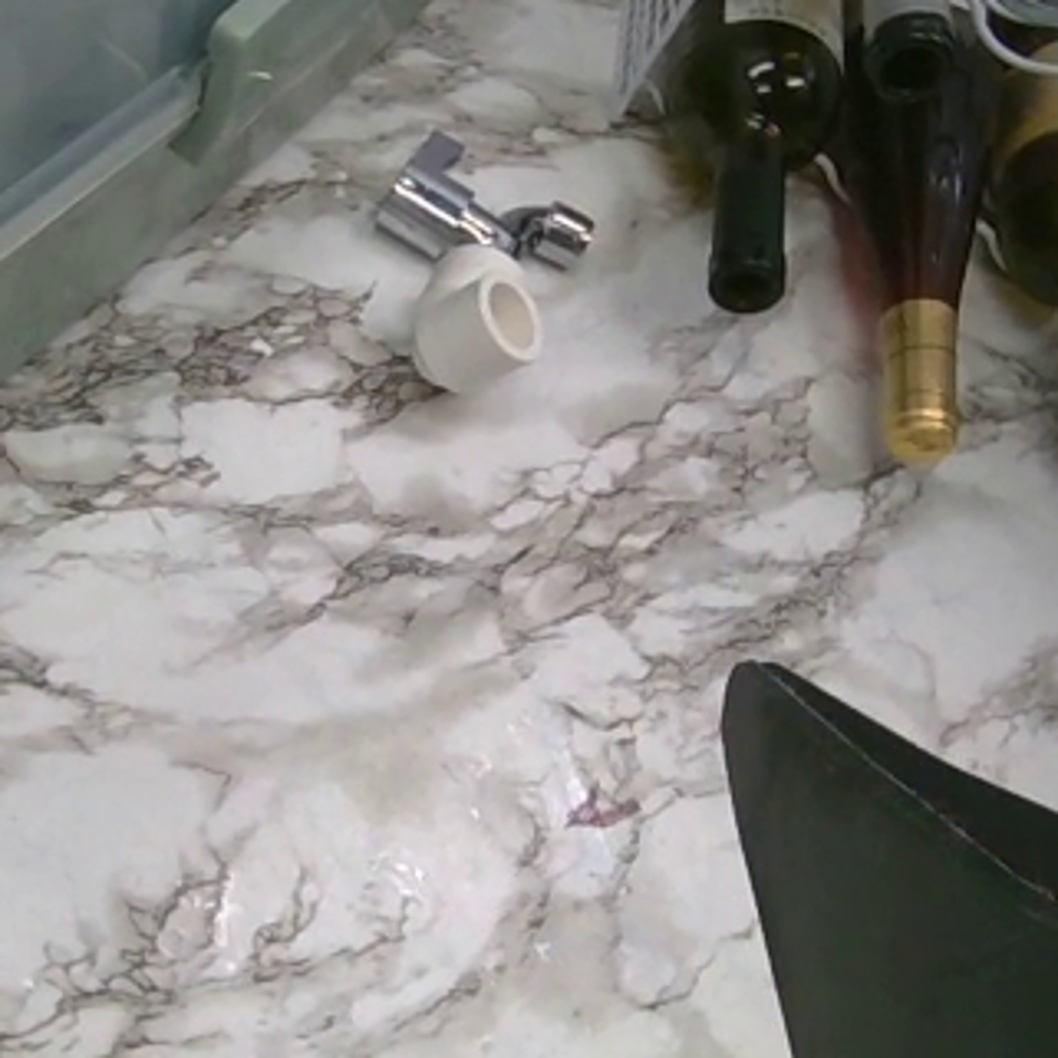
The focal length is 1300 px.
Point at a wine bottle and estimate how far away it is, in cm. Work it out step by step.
Location: (759, 67)
Opposite edges: (673, 82), (831, 128)
Apparent size = √((831 - 673)² + (128 - 82)²) = 165 px
Real size ≈ 6.8 cm
Distance from the camera = focal length · real size / apparent size = 1300 · 6.8 / 165 = 53.6 cm
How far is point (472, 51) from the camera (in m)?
0.577
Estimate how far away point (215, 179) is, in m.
0.460
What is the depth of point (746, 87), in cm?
52.4
